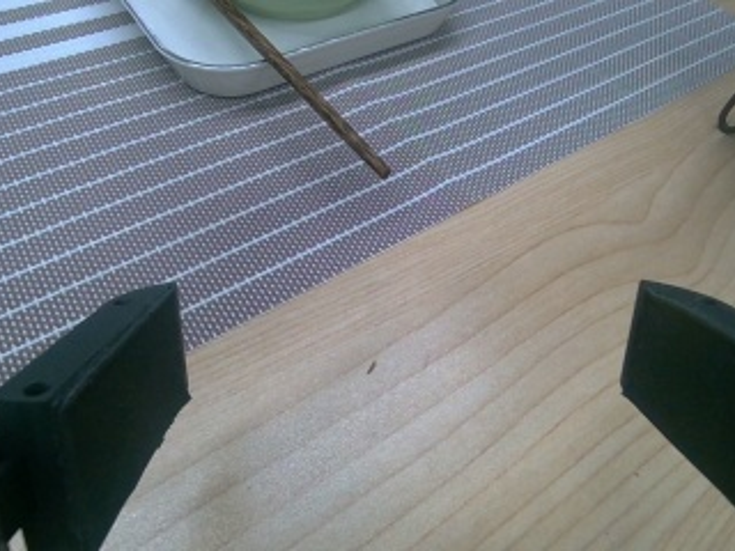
Q1. For point [715, 460] and point [297, 340], whose distance to the camera is larger?
A1. point [297, 340]

Q2. What's the as-the-crow-flies distance from point [74, 207] to point [439, 223]? I need it in inches. Just the number.
A2. 5.0

Q3. How far are point [715, 460] and point [297, 340] from each other? I need it in inches. Just the number.
A3. 4.2

Q4. If I'm looking through this camera, how far away is point [74, 207]? I need it in inches. Just the number.
A4. 6.5

Q5. Which of point [173, 347] or point [285, 187] is the shorter distance from the camera?
A5. point [173, 347]

